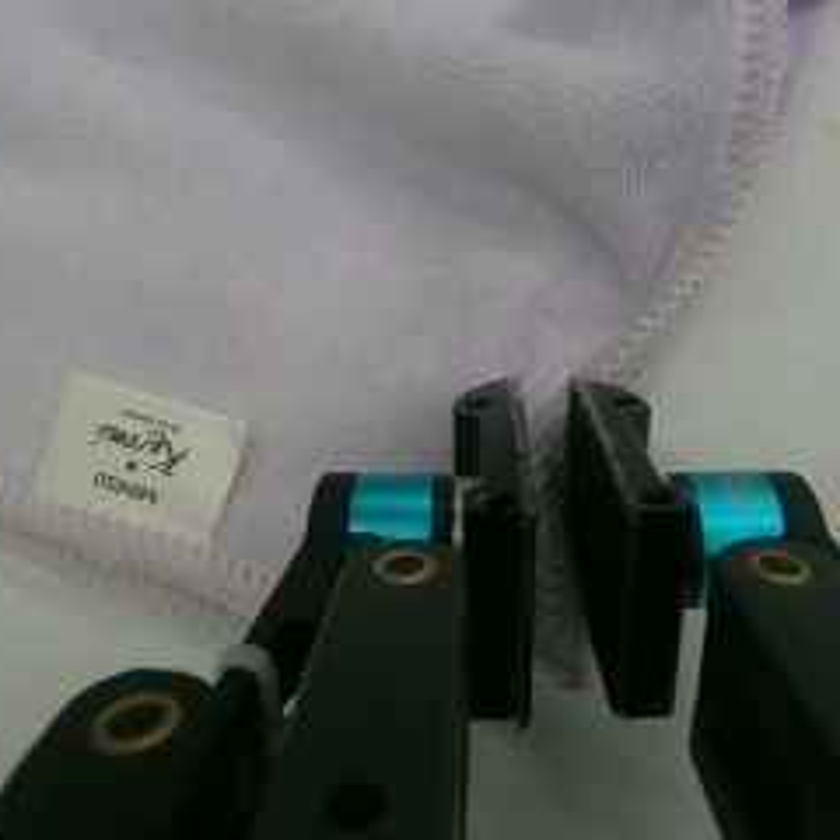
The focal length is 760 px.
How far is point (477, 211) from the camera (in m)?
0.127
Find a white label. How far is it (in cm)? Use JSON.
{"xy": [138, 460], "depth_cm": 12.0}
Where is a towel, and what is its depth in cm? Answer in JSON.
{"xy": [250, 173], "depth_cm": 13.5}
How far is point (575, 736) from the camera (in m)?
0.096
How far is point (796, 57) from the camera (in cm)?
15.7
